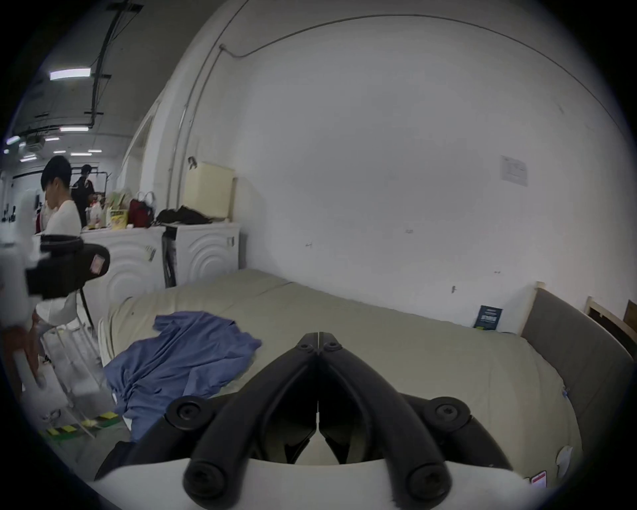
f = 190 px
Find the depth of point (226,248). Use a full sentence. In camera coordinates, point (226,248) has a depth of 1343 millimetres.
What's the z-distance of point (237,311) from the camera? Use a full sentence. Point (237,311) has a depth from the camera of 784 millimetres.
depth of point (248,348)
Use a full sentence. Point (248,348) sits 548 millimetres from the camera.
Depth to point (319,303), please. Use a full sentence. The estimated depth of point (319,303) from the camera is 997 millimetres.
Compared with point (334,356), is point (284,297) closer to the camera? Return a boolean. False
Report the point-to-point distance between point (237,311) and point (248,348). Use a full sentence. The Euclidean distance from point (237,311) to point (248,348) measures 278 millimetres.
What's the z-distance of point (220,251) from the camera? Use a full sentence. The camera sees point (220,251) at a depth of 1290 millimetres.
